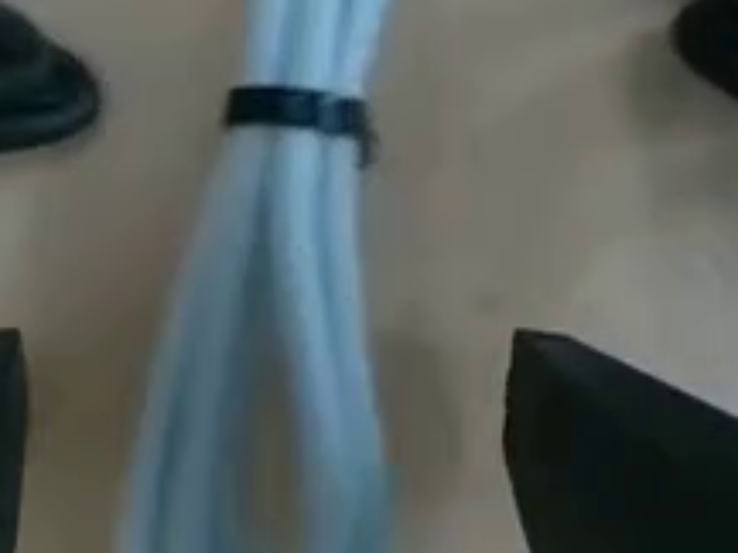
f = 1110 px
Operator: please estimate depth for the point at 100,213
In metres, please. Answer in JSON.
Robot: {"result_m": 0.108}
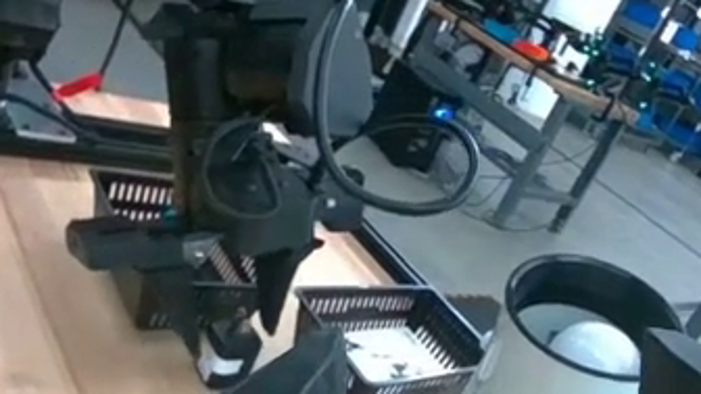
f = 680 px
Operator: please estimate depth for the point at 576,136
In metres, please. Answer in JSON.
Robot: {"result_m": 4.060}
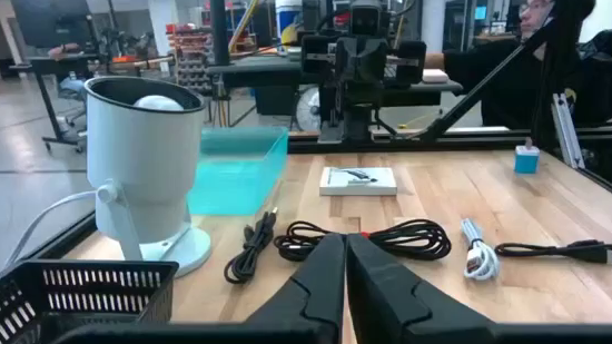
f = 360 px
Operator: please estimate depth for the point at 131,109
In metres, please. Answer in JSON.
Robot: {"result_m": 0.318}
